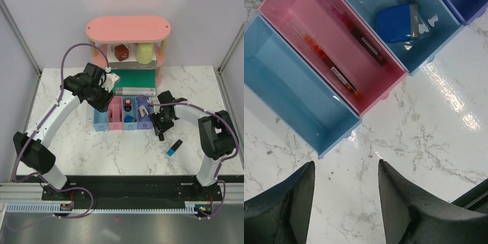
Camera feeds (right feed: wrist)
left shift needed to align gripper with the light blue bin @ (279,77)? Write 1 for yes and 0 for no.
1

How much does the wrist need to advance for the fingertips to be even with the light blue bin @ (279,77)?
about 19.8cm

